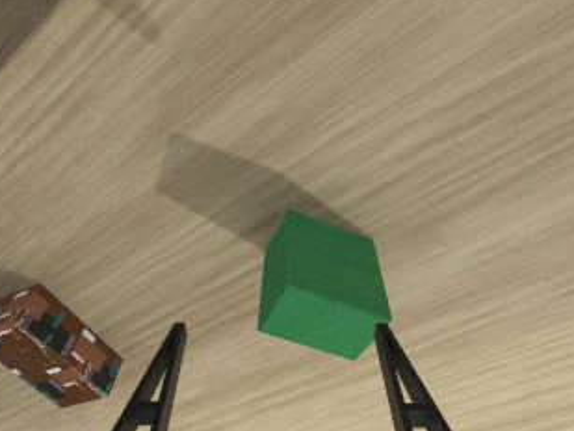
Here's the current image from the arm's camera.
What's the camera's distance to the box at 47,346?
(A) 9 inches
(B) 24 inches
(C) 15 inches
A
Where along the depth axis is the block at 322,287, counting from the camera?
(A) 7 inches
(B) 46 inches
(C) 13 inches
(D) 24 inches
A
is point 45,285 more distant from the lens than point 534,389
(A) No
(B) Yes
A
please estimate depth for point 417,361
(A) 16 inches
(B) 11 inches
B
